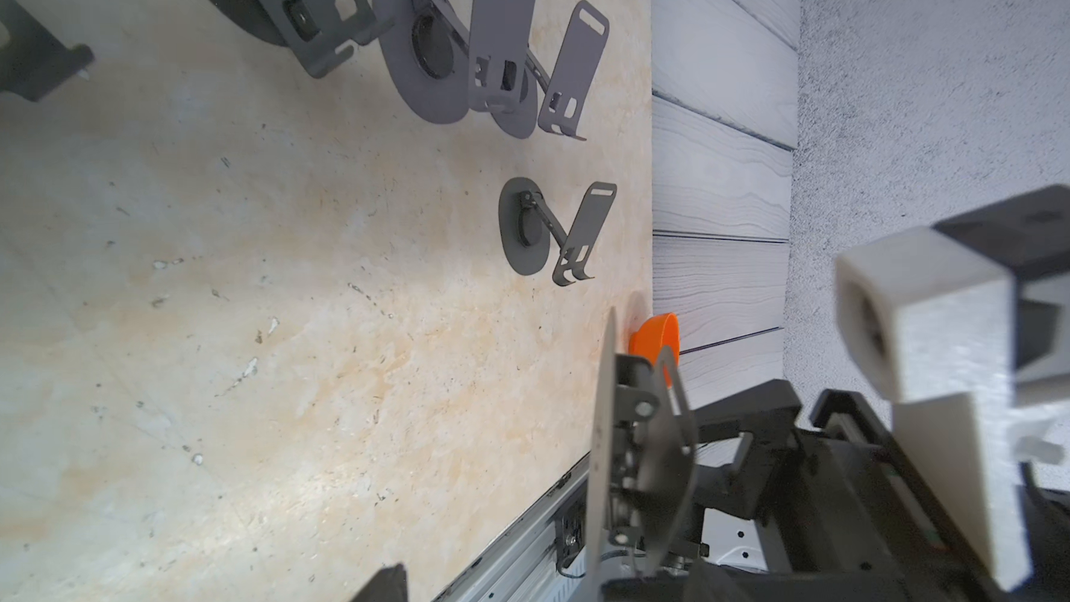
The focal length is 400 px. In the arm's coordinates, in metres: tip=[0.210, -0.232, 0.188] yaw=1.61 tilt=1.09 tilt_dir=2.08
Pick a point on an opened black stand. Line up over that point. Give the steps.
Opened black stand: pixel (591, 223)
Going straight down, the gripper lands at: (211, 459)
Error right in the picture ≈ 0.253 m
Error up in the picture ≈ 0.137 m
Picture right, in the arm's axes = (cos(yaw), sin(yaw)) = (cos(1.61), sin(1.61)) = (-0.039, 0.999)
Picture up, in the arm's axes = (-sin(yaw), cos(yaw)) = (-0.999, -0.039)
Move = error right × picture right + error up × picture up = 0.253 × (-0.039, 0.999) + 0.137 × (-0.999, -0.039) = (-0.147, 0.247) m
New position = tip + move = (0.210, -0.232) + (-0.147, 0.247) = (0.063, 0.015) m
Distance to move = √((-0.147)² + 0.247²) = 0.287 m
Already lined up (within 0.02 m)? 0.287 ≥ 0.02, so no
